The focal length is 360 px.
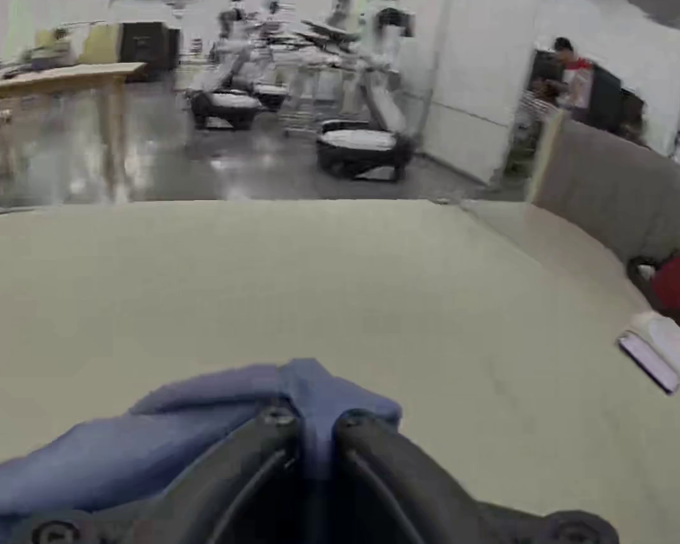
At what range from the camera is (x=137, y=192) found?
1898 mm

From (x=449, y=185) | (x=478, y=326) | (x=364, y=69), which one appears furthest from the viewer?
(x=449, y=185)

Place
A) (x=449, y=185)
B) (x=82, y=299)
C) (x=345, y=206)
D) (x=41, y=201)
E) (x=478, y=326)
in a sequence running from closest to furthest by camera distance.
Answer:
1. (x=82, y=299)
2. (x=478, y=326)
3. (x=345, y=206)
4. (x=41, y=201)
5. (x=449, y=185)

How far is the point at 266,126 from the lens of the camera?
3.669 meters

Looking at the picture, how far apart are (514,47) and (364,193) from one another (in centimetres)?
170.3

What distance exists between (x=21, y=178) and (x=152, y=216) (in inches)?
86.57

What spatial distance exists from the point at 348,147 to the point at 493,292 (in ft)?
6.125

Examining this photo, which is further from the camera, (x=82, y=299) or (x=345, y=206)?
(x=345, y=206)

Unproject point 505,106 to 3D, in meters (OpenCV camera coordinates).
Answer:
(1.327, -1.271, 2.450)

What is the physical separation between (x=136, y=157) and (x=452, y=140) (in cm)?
271.4

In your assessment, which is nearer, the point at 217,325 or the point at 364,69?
the point at 217,325

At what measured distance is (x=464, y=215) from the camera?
101.7 centimetres

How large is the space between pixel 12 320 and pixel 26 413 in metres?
0.191

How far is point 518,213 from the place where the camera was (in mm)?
1115

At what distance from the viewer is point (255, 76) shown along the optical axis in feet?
13.865

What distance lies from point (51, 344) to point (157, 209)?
0.463 metres

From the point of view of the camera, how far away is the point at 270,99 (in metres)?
4.222

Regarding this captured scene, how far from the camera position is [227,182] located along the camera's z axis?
219.5cm

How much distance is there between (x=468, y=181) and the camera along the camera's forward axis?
9.704 ft

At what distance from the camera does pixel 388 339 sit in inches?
20.92

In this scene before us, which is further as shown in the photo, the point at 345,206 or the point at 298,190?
the point at 298,190

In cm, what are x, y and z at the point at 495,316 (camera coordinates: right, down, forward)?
(28.2, 8.5, 61.5)

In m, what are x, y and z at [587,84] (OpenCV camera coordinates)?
(2.700, -1.907, 2.910)
